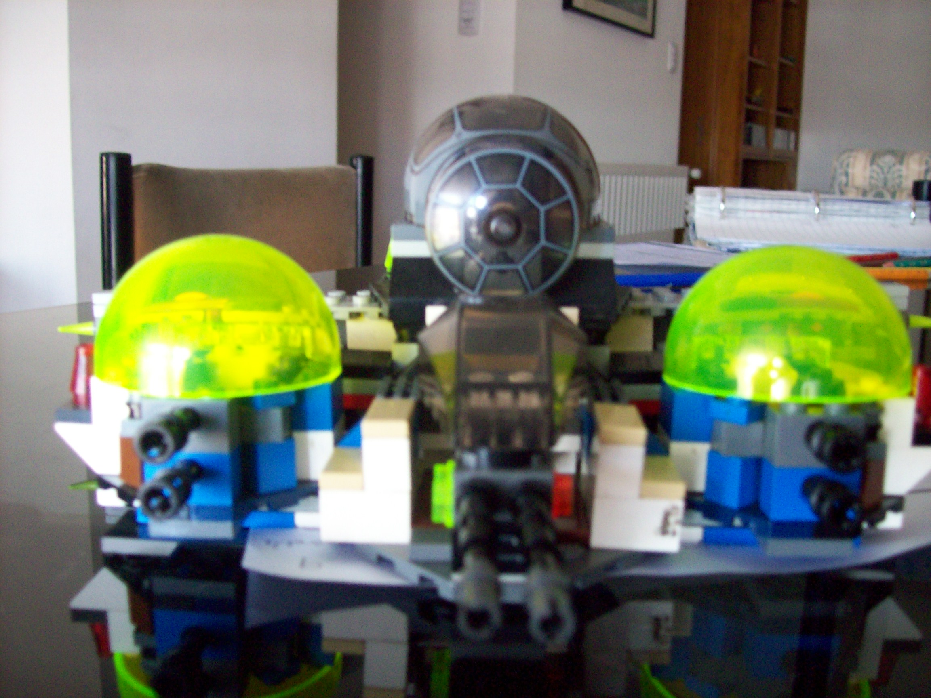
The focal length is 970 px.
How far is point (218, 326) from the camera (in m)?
0.18
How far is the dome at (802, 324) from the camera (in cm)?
19.6
